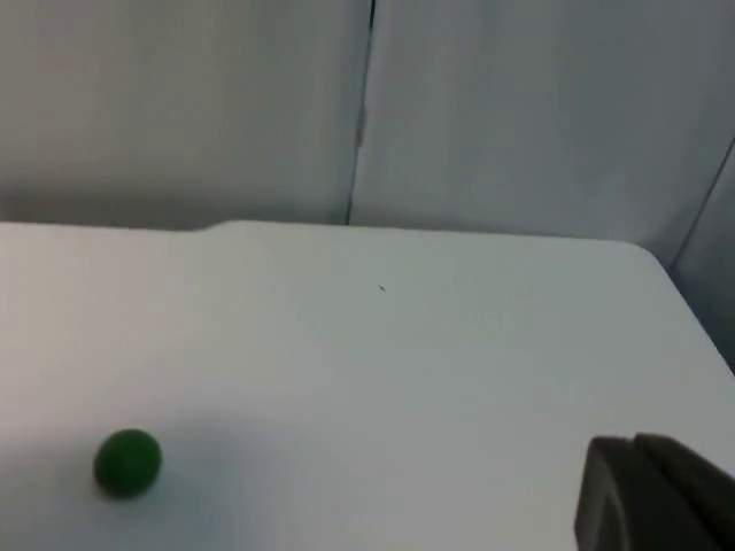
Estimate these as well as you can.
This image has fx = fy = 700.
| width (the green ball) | 4.2 cm |
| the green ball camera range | 46.0 cm |
